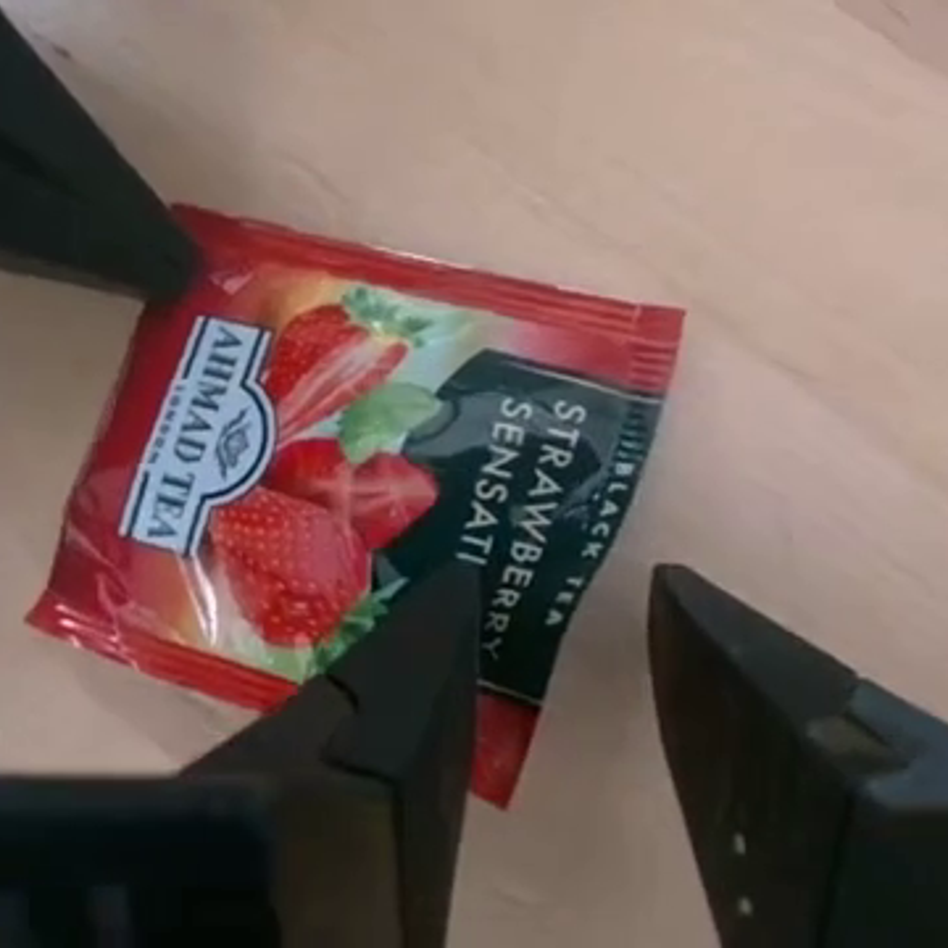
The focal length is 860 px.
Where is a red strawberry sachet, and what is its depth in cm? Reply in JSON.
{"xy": [383, 409], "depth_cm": 11.3}
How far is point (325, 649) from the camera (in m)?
0.110
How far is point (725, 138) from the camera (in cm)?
12.0
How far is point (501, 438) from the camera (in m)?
0.111
